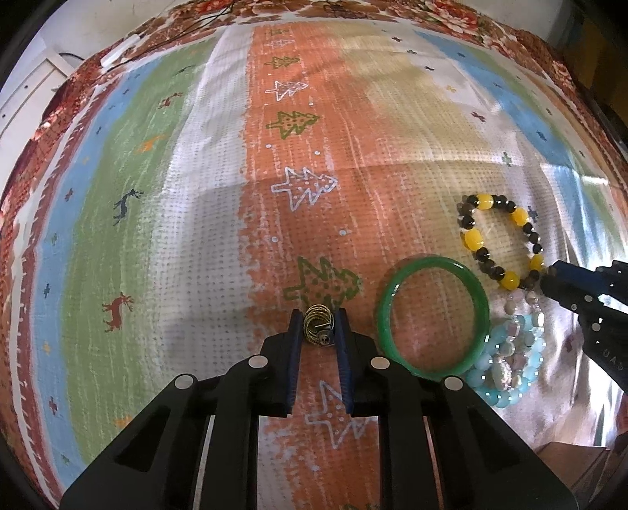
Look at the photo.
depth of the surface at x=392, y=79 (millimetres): 199
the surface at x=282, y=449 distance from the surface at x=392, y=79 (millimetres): 325
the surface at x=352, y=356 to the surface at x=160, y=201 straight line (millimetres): 161
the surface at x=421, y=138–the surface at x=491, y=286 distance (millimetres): 125
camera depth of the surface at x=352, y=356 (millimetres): 80
